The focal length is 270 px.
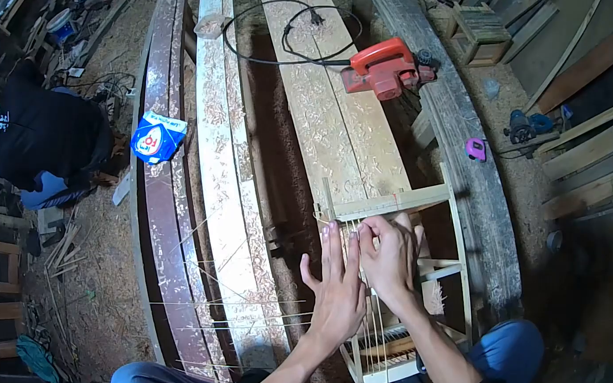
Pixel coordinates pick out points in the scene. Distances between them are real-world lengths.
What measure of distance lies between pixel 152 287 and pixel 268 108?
2.698 feet

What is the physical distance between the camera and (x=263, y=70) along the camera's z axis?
1150mm

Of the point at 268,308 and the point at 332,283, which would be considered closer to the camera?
the point at 332,283

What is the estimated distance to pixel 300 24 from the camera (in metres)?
0.75

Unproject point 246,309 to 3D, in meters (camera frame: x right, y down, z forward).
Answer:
(-0.140, 0.273, 0.576)

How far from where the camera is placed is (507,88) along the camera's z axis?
1.20 meters

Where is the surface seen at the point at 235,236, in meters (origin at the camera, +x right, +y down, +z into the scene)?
(-0.166, 0.106, 0.616)

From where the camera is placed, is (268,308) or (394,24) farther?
(394,24)

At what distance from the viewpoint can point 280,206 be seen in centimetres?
98.8

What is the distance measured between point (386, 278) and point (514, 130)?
136.0 cm

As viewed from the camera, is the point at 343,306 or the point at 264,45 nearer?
the point at 343,306

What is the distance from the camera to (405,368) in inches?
13.96

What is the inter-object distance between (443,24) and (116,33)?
2547 millimetres

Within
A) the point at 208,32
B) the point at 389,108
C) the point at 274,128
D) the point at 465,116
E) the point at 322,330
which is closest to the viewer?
the point at 322,330

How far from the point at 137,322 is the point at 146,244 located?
0.83 meters

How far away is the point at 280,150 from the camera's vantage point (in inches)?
41.70

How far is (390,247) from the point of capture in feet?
1.13

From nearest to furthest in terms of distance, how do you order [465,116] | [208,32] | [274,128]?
[465,116] < [208,32] < [274,128]

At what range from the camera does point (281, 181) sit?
1.02 m

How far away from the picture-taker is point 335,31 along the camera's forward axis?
754mm

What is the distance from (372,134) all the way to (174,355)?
0.78m

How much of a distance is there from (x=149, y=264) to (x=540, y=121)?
1896 millimetres

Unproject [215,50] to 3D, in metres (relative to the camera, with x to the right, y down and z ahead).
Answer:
(-0.291, -0.443, 0.741)
